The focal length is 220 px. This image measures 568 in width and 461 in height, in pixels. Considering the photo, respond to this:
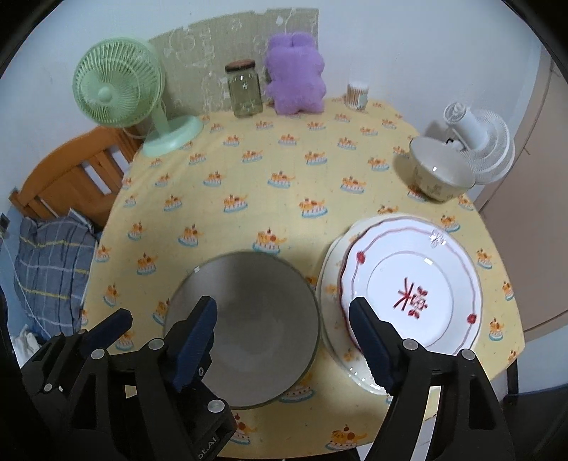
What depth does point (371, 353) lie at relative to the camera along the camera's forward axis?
8.0cm

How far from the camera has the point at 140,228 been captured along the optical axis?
31.4cm

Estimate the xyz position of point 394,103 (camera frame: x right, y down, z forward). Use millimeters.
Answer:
(358, -447, 524)

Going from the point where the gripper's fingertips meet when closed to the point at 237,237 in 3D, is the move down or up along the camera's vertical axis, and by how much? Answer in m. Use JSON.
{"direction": "up", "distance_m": 0.044}

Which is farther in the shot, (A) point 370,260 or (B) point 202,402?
(A) point 370,260

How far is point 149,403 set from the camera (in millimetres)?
44

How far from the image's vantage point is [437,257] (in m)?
0.214

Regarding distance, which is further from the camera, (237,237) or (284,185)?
(284,185)

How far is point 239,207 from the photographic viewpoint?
316 mm

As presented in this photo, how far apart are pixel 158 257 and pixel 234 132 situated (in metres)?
0.315

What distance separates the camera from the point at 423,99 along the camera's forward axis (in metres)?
0.499

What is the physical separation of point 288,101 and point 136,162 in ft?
1.295

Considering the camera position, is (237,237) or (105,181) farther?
(105,181)

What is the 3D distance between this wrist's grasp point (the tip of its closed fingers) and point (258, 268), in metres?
0.052

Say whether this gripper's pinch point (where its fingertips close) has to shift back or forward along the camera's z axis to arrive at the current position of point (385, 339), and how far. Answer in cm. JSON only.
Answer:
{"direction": "back", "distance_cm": 5.4}

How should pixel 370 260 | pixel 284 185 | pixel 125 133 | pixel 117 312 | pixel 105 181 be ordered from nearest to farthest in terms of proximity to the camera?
1. pixel 117 312
2. pixel 370 260
3. pixel 284 185
4. pixel 125 133
5. pixel 105 181

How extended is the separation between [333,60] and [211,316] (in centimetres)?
63.5

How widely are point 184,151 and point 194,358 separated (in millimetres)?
453

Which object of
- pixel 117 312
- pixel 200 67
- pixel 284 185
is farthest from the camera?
pixel 200 67

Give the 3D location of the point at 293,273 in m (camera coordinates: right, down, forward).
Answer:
(0.008, 0.023, 0.164)

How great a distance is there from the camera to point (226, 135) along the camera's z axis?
42.9cm

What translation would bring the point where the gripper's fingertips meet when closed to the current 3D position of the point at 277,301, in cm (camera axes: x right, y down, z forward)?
(-0.5, 0.8, 3.3)

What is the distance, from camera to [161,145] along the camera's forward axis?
0.416 meters

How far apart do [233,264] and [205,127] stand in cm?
44.1

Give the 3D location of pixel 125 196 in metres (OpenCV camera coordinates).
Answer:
(-0.321, -0.095, 0.358)

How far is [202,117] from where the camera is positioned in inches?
19.44

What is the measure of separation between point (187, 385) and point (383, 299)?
0.200m
